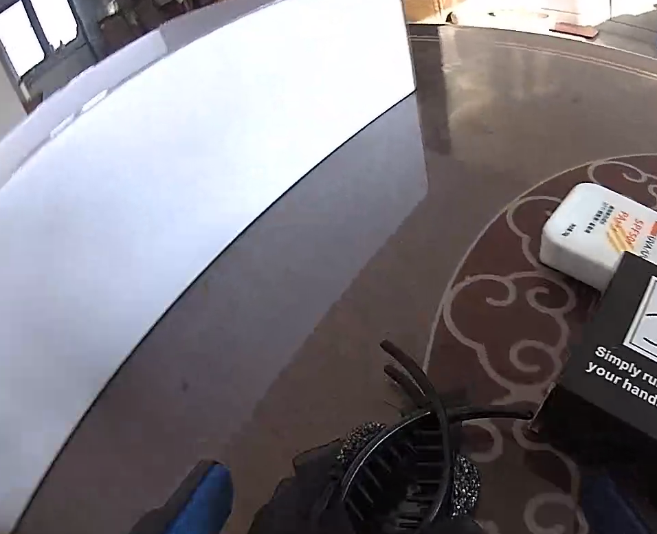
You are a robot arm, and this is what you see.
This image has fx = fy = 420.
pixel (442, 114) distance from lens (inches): 9.9
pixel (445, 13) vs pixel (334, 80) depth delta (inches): 80.7
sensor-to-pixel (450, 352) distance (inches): 5.2
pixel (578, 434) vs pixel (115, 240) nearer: pixel (578, 434)
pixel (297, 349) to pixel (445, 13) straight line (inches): 110.6
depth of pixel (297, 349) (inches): 6.0
